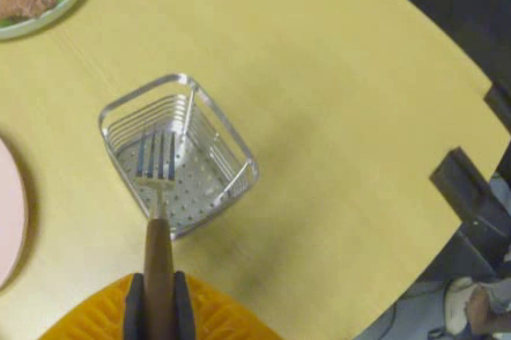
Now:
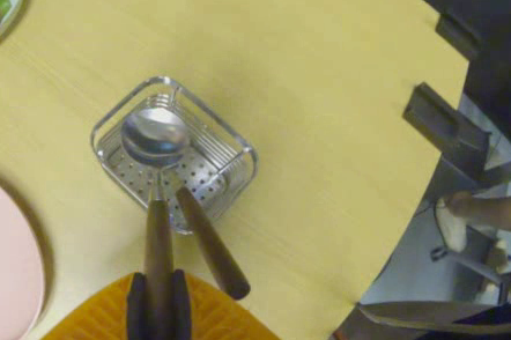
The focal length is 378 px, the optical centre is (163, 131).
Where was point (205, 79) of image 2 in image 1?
[237, 100]
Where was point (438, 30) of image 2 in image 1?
[487, 99]
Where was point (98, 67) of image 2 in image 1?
[137, 67]
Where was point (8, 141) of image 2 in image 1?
[32, 117]
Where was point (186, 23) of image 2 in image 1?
[232, 43]
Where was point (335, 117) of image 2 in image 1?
[358, 159]
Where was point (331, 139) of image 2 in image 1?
[348, 180]
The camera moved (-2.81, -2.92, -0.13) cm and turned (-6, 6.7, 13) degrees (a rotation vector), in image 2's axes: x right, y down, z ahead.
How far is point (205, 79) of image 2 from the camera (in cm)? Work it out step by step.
Same point in image 1: (237, 100)
Lens distortion: too large to triangulate
Depth by eye ≈ 38.6 cm
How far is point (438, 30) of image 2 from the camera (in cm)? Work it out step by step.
Same point in image 1: (487, 99)
Lens distortion: too large to triangulate
Depth by eye ≈ 44.2 cm
